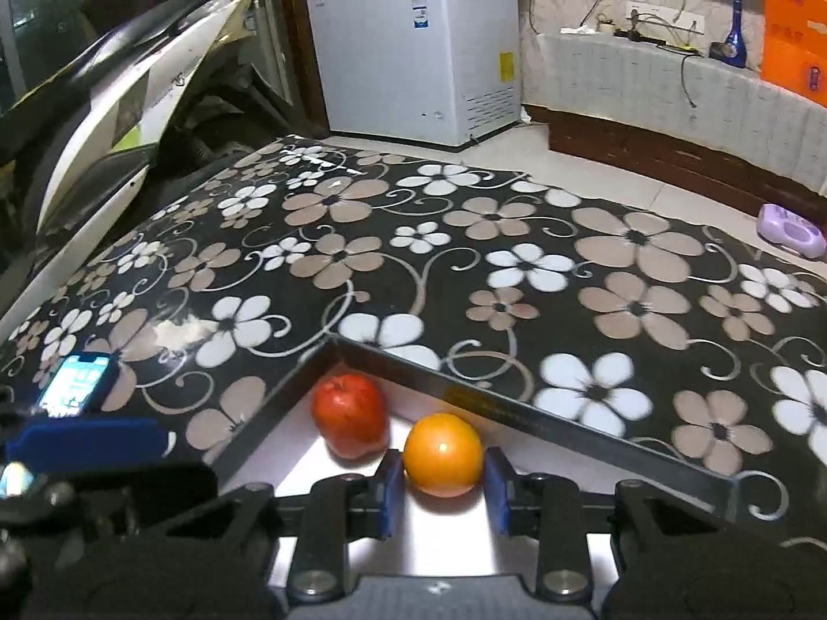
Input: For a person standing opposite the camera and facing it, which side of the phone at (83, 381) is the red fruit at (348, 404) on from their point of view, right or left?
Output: Left.
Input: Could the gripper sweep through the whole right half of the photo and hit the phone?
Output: No.
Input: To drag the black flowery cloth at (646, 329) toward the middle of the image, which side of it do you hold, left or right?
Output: Left.
